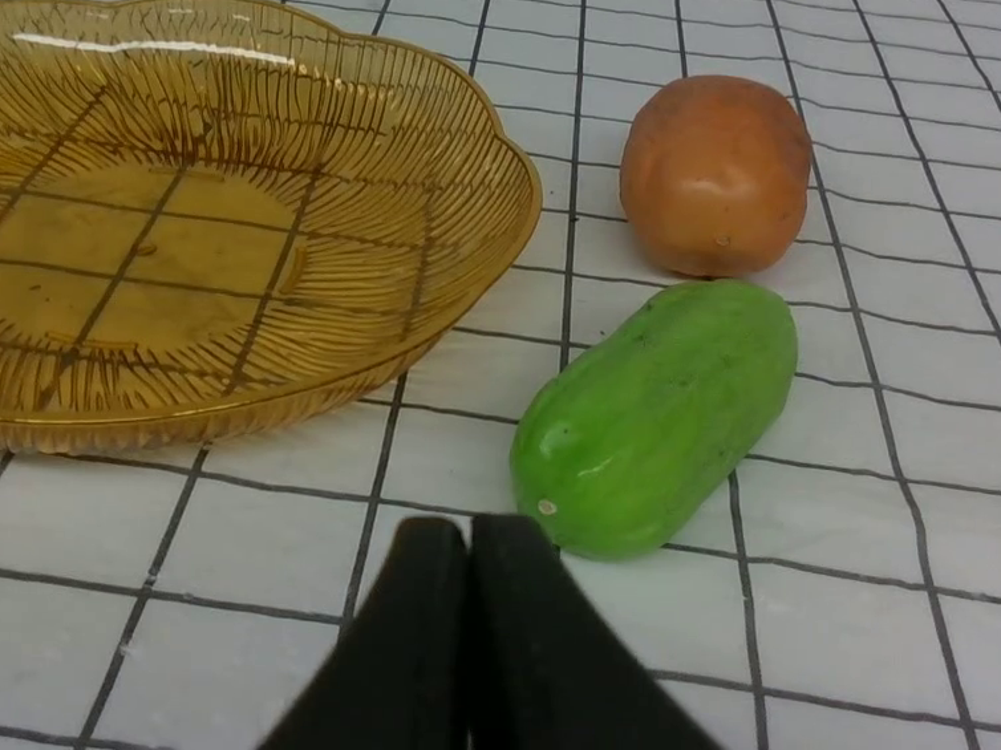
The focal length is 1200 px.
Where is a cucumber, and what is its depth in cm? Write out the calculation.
Location: (660, 406)
Endpoints: (590, 349), (727, 474)
Apparent size = sqrt((727 - 590)^2 + (474 - 349)^2) = 185 px
True size ≈ 4.7 cm
Depth = focal length * true size / apparent size = 1200 * 4.7 / 185 = 30.5 cm
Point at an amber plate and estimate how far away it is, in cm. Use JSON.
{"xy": [105, 227], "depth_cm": 40.7}
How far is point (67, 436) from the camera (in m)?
0.288
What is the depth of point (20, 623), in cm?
27.7
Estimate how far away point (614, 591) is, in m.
0.300
